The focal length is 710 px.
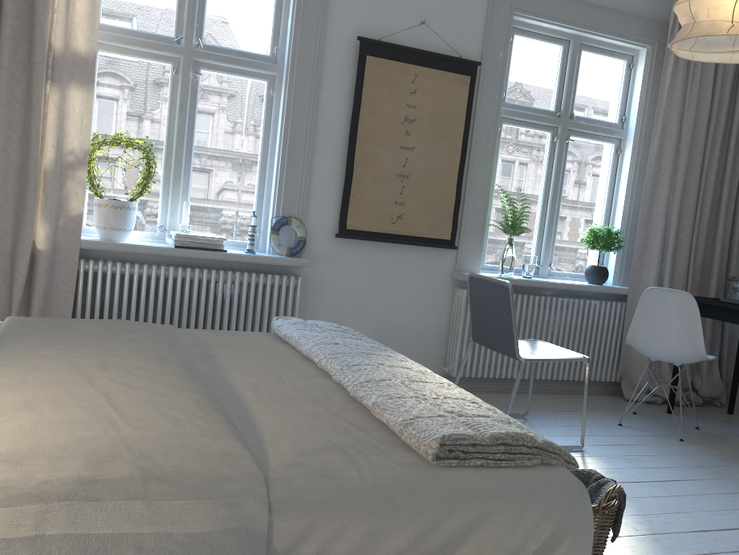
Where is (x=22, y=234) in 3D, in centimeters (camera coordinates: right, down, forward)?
(-160, -20, 330)

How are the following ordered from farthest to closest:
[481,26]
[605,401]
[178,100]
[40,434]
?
[605,401] → [481,26] → [178,100] → [40,434]

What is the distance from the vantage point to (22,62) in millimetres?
3303

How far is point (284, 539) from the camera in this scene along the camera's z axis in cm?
121

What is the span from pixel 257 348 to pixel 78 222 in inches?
65.8

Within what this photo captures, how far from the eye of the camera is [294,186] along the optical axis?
13.2 feet

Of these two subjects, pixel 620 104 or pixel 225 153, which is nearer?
pixel 225 153

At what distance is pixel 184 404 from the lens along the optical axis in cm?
148

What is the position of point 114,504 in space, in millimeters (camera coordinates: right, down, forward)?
(-406, 361, 1128)

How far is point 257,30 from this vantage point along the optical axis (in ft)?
13.1

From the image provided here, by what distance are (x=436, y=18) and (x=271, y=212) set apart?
59.4 inches

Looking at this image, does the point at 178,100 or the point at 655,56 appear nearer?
the point at 178,100

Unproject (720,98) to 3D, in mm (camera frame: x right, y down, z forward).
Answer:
(2347, -1194, 4758)

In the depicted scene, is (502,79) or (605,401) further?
(605,401)

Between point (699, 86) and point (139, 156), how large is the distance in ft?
11.5

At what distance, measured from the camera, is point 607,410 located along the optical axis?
14.5ft

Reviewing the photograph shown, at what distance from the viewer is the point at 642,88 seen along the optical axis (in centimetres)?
478

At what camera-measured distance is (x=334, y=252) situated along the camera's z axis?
164 inches

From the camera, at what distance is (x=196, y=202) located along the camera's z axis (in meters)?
3.98

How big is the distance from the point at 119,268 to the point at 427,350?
6.22ft

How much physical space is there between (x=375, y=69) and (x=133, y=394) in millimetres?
3010

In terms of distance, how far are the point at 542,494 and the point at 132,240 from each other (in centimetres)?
298

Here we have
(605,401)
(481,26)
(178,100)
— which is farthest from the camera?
(605,401)
